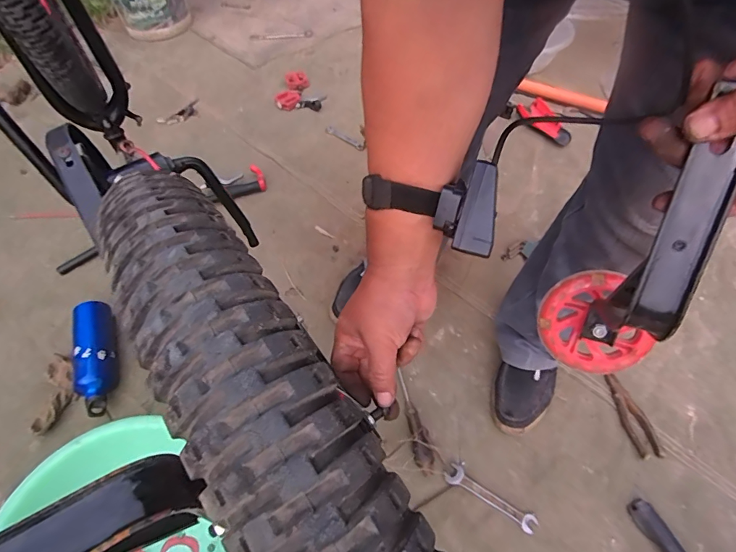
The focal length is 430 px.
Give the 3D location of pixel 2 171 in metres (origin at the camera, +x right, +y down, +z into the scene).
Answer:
(-1.116, -0.320, 1.298)

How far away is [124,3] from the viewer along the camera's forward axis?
1590 mm

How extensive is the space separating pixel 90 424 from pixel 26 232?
67.4 centimetres

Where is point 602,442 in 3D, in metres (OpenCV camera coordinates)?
(0.416, 0.297, 0.755)

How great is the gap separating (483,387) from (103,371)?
0.737 m

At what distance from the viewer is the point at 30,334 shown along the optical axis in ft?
3.105

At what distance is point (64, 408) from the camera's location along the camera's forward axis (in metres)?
0.817

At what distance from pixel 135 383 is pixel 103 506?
0.737m

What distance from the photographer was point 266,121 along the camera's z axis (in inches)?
55.22

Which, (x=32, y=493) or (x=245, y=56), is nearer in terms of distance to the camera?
(x=32, y=493)

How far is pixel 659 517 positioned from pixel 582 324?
0.463 metres

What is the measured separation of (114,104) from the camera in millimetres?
807

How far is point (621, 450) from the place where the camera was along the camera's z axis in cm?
74.5

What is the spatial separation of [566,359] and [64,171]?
0.534m

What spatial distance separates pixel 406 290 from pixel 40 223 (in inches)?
50.20

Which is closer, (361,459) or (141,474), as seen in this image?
(361,459)

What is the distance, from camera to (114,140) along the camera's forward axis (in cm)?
83.8

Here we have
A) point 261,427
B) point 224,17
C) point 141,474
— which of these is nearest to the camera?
point 261,427

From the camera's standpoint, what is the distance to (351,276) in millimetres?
930

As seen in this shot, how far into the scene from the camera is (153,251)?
16.3cm

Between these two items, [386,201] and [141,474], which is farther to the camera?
[386,201]

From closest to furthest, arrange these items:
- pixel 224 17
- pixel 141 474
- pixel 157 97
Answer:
1. pixel 141 474
2. pixel 157 97
3. pixel 224 17

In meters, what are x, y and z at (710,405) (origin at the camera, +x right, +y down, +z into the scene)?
(0.639, 0.241, 0.793)
